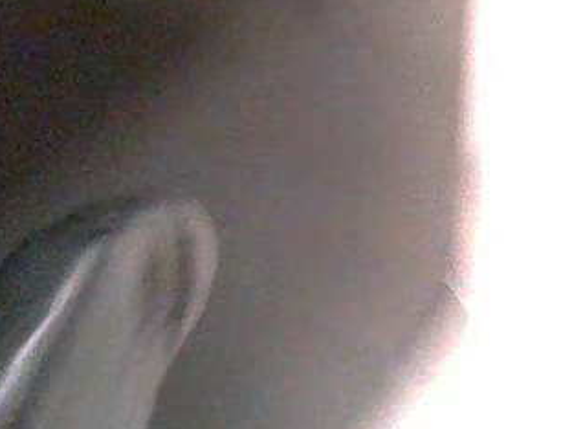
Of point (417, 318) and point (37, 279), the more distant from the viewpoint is point (417, 318).
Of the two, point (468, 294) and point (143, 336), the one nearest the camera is point (143, 336).
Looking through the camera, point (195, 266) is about 0.10 m away.
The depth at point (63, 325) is 0.07 m.
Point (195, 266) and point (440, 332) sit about 0.87 m from each other.
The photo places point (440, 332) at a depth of 0.93 m.
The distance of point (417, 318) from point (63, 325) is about 0.78 m.
